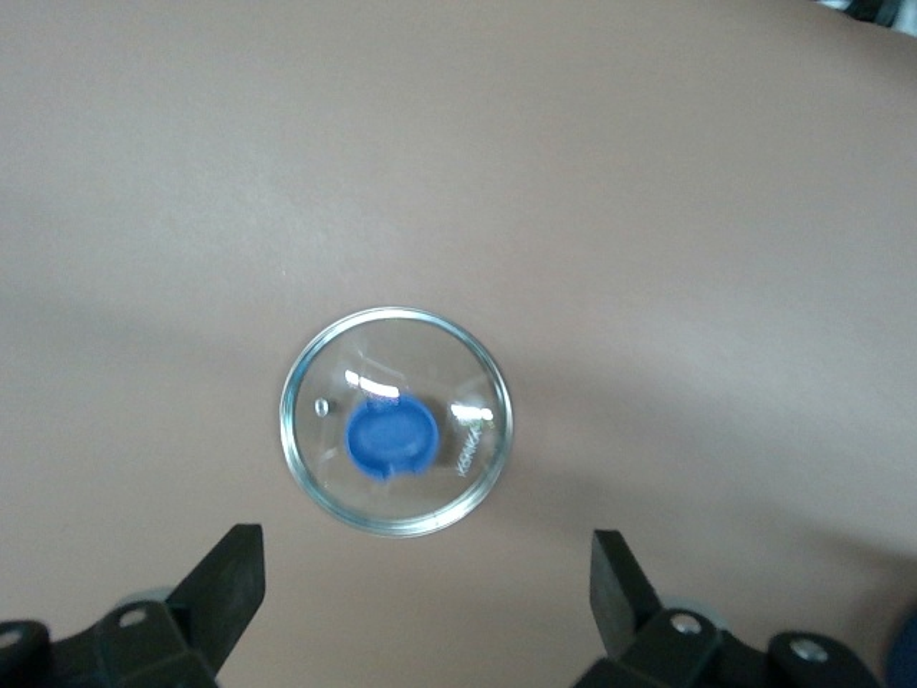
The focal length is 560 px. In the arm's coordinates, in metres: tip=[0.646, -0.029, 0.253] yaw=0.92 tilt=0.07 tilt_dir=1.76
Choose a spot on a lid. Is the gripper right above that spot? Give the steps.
Lid: at (396, 414)
Spot straight below the gripper: (434, 432)
Offset right in the picture ≈ -0.025 m
Offset up in the picture ≈ 0.012 m
Picture right, in the arm's axes = (cos(yaw), sin(yaw)) = (cos(0.92), sin(0.92)) = (0.606, 0.796)
Picture up, in the arm's axes = (-sin(yaw), cos(yaw)) = (-0.796, 0.606)
Move = offset right × picture right + offset up × picture up = -0.025 × (0.606, 0.796) + 0.012 × (-0.796, 0.606) = (-0.025, -0.013) m
New position = tip + move = (0.646, -0.029) + (-0.025, -0.013) = (0.621, -0.042) m
Length of the move = √((-0.025)² + (-0.013)²) = 0.028 m
Lined up (within 0.02 m)? 0.028 ≥ 0.02, so no
